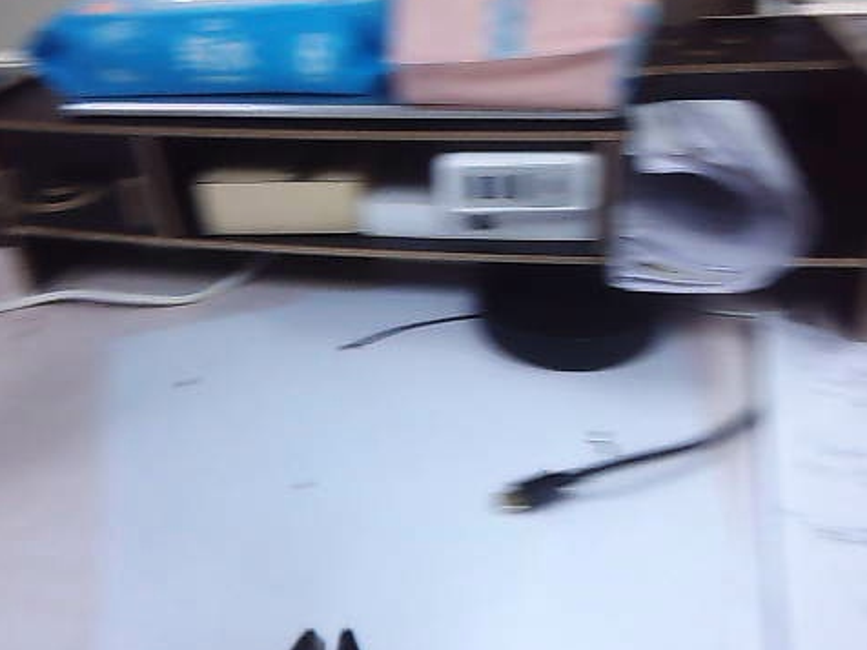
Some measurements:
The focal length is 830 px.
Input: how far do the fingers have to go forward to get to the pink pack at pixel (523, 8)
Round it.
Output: 0.33 meters
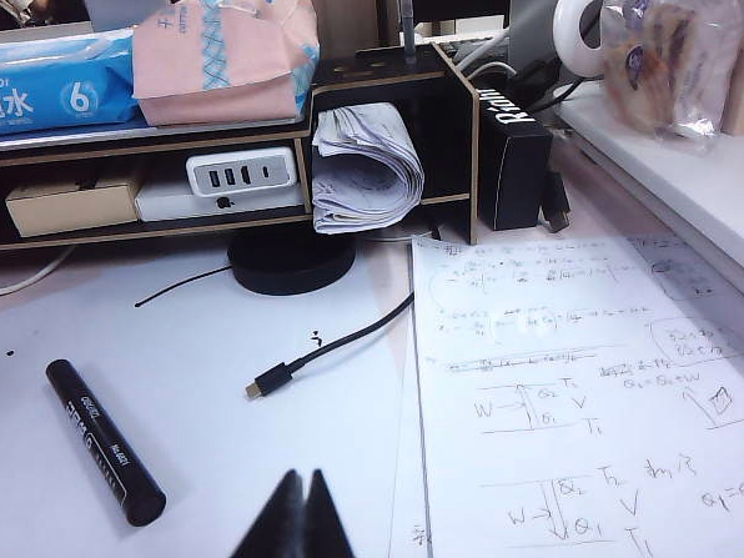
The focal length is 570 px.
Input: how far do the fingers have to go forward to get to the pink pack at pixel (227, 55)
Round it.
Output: 0.33 meters
